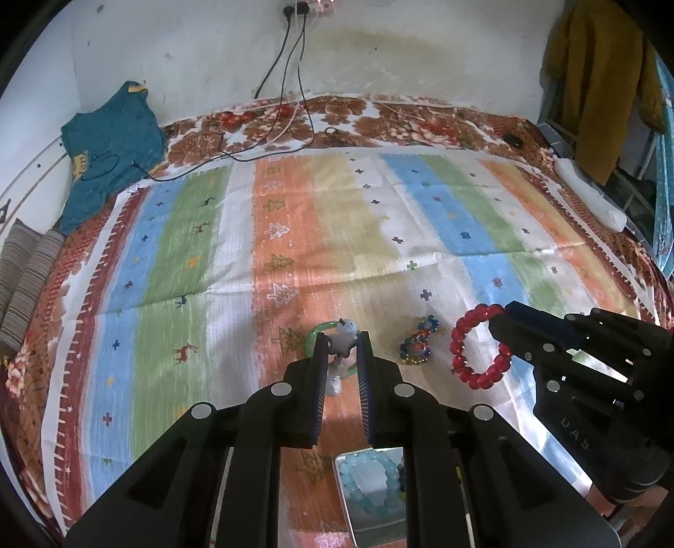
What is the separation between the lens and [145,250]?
14.51 inches

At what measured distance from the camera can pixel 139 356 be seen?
9.91 inches

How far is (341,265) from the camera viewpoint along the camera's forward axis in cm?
36.8

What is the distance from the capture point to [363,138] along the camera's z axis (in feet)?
2.176

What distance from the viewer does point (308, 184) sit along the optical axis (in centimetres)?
49.4

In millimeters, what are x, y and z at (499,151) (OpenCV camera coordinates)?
(570, -458, 729)

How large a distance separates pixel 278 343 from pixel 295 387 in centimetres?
22.2

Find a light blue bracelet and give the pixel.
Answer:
(371, 485)

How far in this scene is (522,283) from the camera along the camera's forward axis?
36.6cm

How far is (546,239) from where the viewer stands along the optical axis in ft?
1.497

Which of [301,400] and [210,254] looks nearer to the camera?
[301,400]

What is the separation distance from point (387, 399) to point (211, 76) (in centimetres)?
103.0

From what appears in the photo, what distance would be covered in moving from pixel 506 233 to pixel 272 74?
87.2 cm

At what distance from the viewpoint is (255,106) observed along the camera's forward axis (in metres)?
0.723

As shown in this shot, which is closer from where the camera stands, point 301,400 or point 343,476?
point 301,400

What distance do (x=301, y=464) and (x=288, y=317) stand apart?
174 millimetres

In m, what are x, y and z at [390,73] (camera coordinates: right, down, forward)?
(0.178, -0.750, 0.722)

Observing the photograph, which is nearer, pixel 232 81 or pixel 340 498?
pixel 340 498
